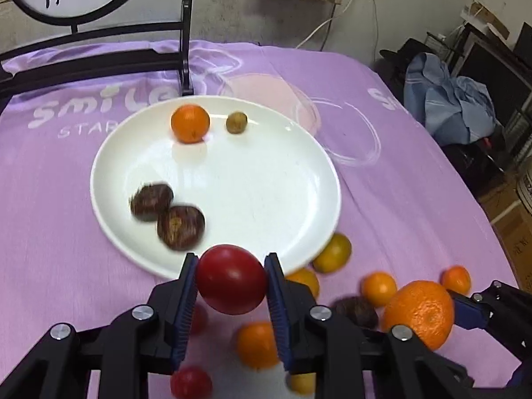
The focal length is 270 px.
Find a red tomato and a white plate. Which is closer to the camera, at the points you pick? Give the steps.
Red tomato: pixel (230, 278), depth ≈ 10.1 cm
White plate: pixel (265, 187), depth ≈ 29.7 cm
Compare the depths: 10.1 < 29.7
Answer: red tomato
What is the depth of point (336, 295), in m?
0.233
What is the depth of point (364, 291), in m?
0.225
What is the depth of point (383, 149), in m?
0.368
